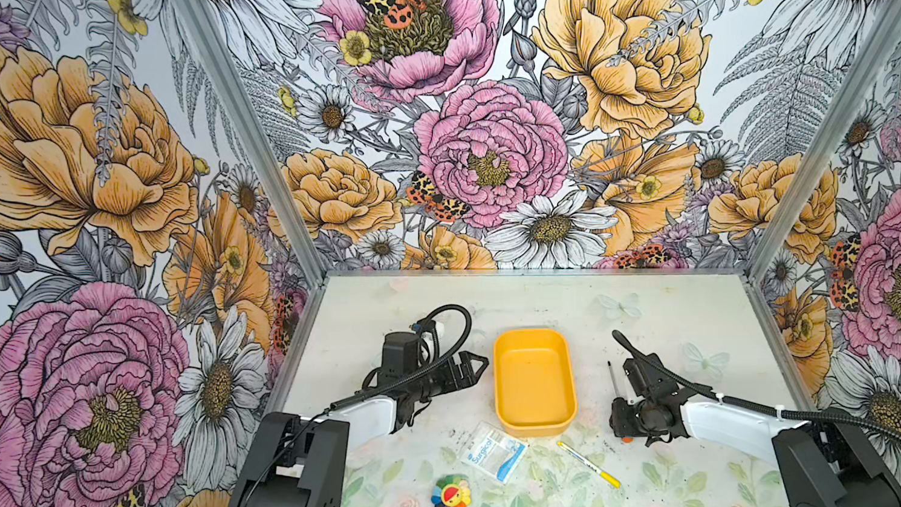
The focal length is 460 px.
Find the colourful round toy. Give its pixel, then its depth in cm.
(452, 495), 84.9 cm
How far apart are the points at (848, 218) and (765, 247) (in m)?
0.26
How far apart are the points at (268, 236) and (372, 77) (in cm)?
43.2
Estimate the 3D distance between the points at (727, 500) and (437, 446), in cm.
56.4
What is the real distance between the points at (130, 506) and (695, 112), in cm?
119.6
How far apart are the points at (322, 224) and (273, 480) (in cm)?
82.9
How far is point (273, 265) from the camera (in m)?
1.07
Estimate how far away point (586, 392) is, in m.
1.01
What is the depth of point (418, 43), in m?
0.85
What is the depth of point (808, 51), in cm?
86.1
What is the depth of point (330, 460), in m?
0.48
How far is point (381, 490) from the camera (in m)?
0.87
